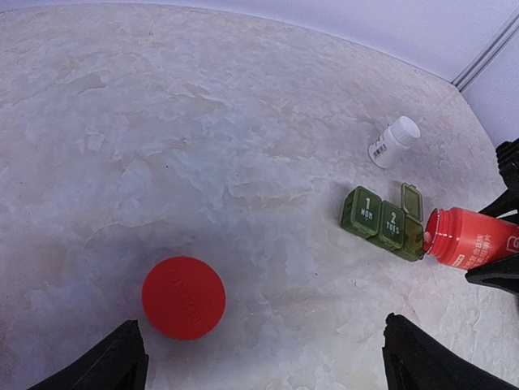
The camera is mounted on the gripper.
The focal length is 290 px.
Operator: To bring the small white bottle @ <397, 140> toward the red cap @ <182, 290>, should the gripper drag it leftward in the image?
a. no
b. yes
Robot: b. yes
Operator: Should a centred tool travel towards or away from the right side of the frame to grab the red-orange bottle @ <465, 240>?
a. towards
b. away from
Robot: a. towards
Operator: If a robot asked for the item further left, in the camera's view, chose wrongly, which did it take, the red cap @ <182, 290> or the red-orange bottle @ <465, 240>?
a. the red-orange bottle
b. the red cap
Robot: a. the red-orange bottle
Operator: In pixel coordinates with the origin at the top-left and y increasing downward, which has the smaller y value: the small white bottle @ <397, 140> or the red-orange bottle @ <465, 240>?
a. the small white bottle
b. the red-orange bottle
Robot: a. the small white bottle
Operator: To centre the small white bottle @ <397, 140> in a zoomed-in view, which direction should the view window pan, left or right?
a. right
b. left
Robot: a. right
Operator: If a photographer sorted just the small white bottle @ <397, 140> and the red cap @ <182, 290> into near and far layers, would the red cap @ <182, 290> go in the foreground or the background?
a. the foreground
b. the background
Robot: a. the foreground
